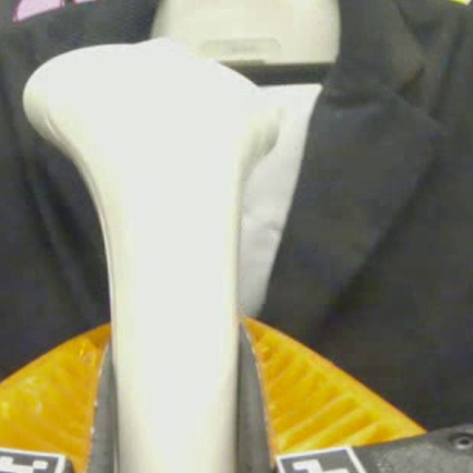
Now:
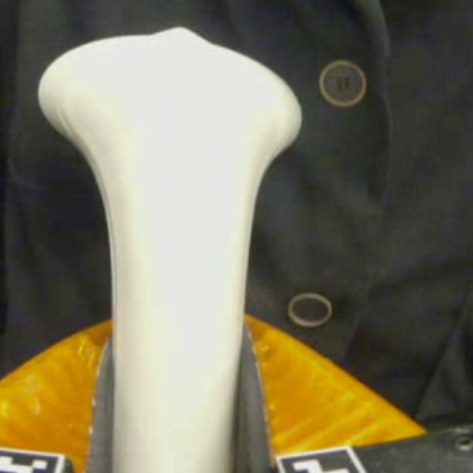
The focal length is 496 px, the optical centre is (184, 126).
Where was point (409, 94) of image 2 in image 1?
hidden
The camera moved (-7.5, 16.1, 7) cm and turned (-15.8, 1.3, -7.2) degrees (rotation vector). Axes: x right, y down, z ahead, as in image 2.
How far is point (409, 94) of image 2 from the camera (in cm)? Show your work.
Match in image 1: hidden, so can't triangulate
Estimated depth ≈ 20.3 cm
